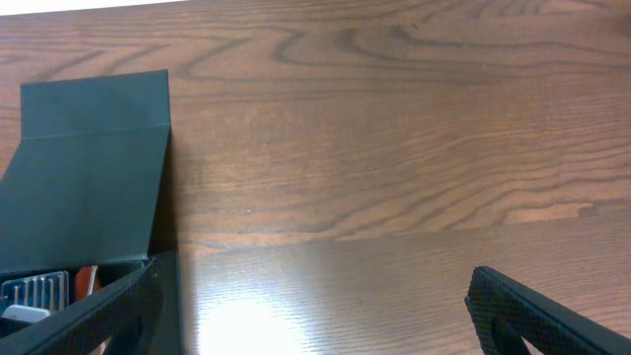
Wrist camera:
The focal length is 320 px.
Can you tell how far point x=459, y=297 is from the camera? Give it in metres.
0.41 metres.
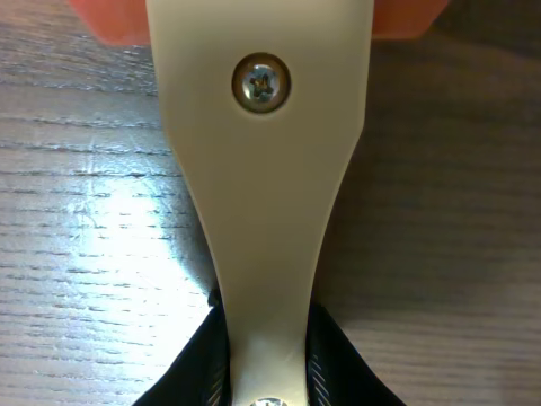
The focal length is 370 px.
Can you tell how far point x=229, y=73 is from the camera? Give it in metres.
0.06 metres.
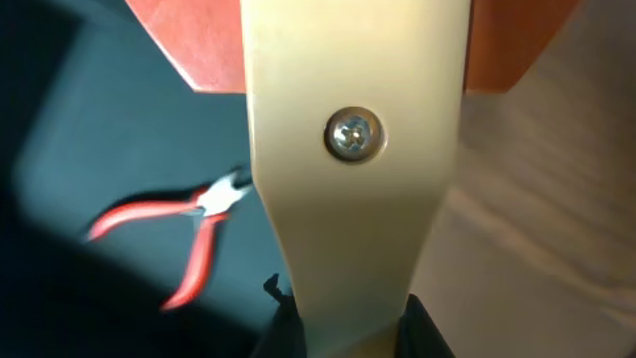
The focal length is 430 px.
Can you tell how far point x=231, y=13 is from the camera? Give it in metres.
0.06 metres.
